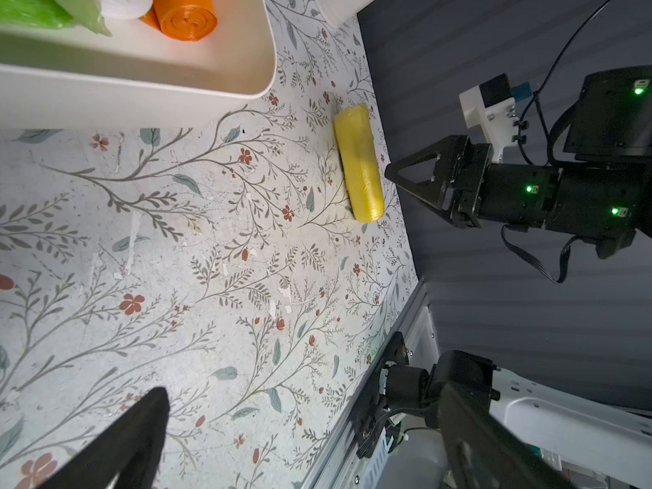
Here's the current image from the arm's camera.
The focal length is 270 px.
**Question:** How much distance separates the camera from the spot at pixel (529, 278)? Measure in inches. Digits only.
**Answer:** 23.0

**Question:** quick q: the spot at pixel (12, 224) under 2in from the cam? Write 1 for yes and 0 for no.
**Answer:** 0

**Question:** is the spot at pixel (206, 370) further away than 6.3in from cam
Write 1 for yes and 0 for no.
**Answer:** 1

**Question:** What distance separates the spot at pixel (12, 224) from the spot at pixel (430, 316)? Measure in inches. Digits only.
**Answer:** 29.0

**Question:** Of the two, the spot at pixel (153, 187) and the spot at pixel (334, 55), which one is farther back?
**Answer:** spot at pixel (334, 55)

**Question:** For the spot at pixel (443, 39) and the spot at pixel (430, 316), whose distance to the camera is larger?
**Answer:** spot at pixel (430, 316)

